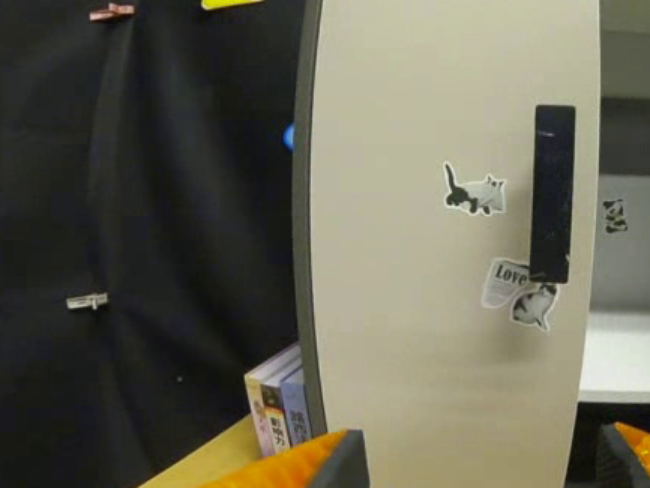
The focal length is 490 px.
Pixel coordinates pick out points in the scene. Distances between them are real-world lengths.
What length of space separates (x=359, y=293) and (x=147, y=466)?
1037mm

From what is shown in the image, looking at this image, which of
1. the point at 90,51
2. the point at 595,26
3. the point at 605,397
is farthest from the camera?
the point at 90,51

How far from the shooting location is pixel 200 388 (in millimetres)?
1103

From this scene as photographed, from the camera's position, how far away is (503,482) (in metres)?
0.42

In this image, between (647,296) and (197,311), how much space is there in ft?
2.93

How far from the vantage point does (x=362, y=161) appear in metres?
0.42

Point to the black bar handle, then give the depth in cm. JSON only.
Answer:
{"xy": [553, 192], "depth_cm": 31.4}

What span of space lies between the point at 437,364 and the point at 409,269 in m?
0.10

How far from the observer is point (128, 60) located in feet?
3.28

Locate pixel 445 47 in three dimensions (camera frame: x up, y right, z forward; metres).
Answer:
(0.190, 0.093, 0.367)

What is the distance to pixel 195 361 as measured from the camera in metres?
1.09

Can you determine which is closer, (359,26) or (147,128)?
(359,26)

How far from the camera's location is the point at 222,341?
105.4cm

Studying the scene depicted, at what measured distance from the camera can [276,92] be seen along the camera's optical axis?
35.29 inches

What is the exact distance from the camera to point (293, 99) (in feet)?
2.90

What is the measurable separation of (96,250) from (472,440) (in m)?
0.93

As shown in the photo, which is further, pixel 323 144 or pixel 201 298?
pixel 201 298

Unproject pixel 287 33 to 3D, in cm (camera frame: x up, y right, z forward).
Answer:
(45.9, -10.0, 87.0)
